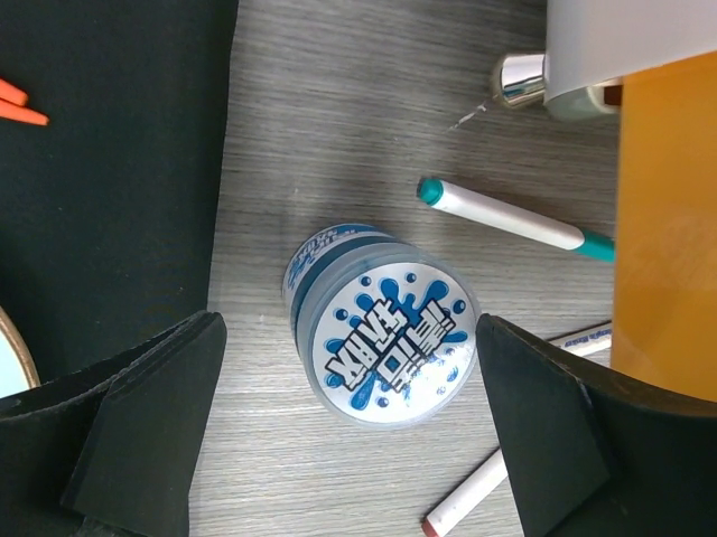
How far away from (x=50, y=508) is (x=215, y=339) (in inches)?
2.96

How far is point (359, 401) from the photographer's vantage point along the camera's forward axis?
0.487ft

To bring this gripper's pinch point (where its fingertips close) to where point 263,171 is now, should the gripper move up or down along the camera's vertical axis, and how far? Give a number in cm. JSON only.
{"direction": "up", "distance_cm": 6.1}

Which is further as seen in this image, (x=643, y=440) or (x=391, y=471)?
(x=391, y=471)

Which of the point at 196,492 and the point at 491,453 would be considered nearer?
the point at 196,492

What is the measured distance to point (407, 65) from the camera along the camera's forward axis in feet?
0.638

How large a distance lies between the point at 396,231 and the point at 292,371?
8.5 centimetres

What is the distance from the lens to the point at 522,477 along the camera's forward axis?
111 millimetres

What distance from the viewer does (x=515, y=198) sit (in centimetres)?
22.4

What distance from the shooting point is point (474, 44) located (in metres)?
0.200

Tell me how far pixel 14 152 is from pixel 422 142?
6.40 inches

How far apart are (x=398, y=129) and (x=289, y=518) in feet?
0.684

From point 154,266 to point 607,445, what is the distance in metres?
0.164

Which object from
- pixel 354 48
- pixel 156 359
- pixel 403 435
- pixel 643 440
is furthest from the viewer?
pixel 403 435

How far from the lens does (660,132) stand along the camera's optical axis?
4.13 inches

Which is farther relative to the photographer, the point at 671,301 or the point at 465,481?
the point at 465,481

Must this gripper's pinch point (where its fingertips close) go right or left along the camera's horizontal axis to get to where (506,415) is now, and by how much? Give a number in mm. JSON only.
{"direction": "right", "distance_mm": 44}

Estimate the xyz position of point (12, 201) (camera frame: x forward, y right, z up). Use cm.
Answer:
(16.1, -12.8, 2.6)

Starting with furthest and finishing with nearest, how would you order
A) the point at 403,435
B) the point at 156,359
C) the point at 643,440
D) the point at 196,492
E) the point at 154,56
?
the point at 403,435
the point at 196,492
the point at 154,56
the point at 156,359
the point at 643,440

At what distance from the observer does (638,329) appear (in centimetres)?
11.8

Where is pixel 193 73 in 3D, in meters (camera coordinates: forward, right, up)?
(0.165, -0.063, 0.075)

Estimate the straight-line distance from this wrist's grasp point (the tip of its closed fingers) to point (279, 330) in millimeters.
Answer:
69

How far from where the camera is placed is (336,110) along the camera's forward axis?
19.1 centimetres

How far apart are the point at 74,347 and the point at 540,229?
0.218 metres

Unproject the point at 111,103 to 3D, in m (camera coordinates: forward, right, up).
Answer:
(0.162, -0.092, 0.062)

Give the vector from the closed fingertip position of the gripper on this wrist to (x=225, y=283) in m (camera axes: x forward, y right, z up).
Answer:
(0.048, -0.057, 0.013)

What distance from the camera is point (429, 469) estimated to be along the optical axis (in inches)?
9.88
